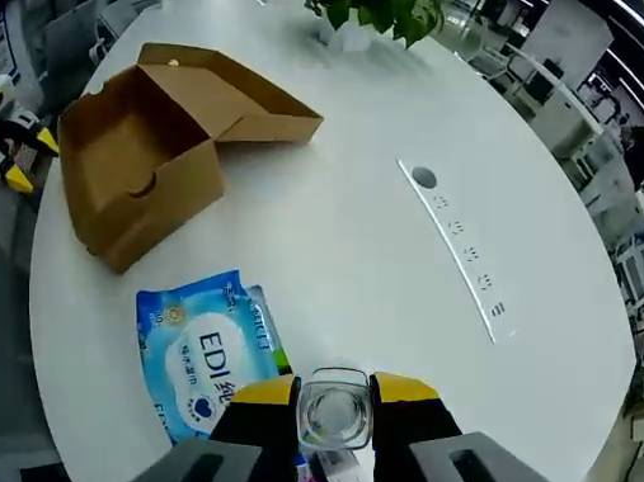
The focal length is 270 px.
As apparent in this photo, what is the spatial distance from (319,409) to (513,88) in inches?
169.28

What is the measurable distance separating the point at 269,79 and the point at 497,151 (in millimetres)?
474

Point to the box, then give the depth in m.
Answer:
[140,156], 0.303 m

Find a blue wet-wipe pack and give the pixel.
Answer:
(211, 354)

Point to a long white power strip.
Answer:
(460, 261)

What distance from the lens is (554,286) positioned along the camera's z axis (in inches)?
12.73

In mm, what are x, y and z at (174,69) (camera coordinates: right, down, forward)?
(-244, -287, 324)

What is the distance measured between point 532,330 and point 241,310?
1.251 feet

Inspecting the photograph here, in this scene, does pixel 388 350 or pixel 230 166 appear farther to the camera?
pixel 230 166

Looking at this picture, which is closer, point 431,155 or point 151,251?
point 151,251

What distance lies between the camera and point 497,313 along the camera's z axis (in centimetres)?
28.3

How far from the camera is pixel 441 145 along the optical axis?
16.20 inches

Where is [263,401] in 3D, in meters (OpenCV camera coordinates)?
(-0.021, 0.057, 0.081)

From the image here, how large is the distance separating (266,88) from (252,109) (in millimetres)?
60

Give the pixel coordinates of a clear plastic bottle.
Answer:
(334, 412)

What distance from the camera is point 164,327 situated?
0.191m

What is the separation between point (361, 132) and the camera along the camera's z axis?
385 millimetres

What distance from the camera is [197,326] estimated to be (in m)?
0.196

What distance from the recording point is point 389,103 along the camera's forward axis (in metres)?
0.442

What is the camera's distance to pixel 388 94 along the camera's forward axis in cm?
45.9
